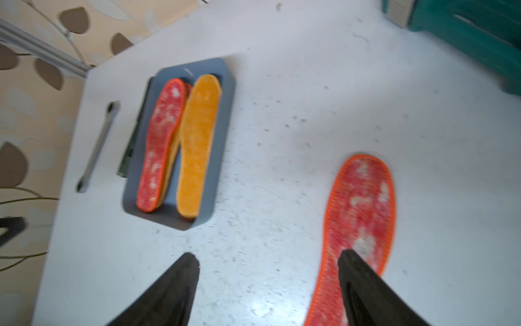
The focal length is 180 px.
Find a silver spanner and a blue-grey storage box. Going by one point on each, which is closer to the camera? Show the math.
Silver spanner: pixel (113, 107), depth: about 50.9 cm
Blue-grey storage box: pixel (165, 215), depth: about 33.6 cm
Comparison: 33.6 < 50.9
Closer: blue-grey storage box
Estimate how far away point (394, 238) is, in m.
0.20
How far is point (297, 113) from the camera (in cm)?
28.5
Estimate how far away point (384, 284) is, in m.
0.07
